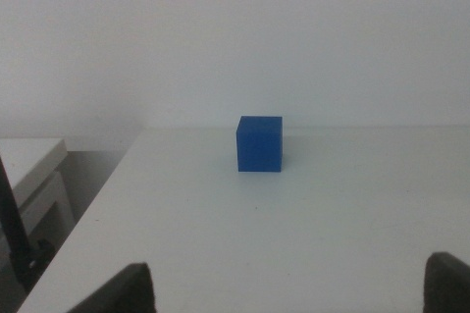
Q1. With y measured upward from the image's bottom edge, is the y of the black pole at pixel (28,259) less than the y of the blue cube at pixel (260,129)?
A1. Yes

Q2. If the arm picks up objects in order from the right of the image to the left, which does it grab first, the black pole at pixel (28,259) or the blue cube at pixel (260,129)?
A2. The blue cube

Q3. Would shifting the black pole at pixel (28,259) a little to the left in the picture bring it closer to the blue cube at pixel (260,129) there?
A3. No

Q4. With y pointing up, when moving the mouse from the black pole at pixel (28,259) to the blue cube at pixel (260,129), is the vertical offset negative or positive?
A4. Positive

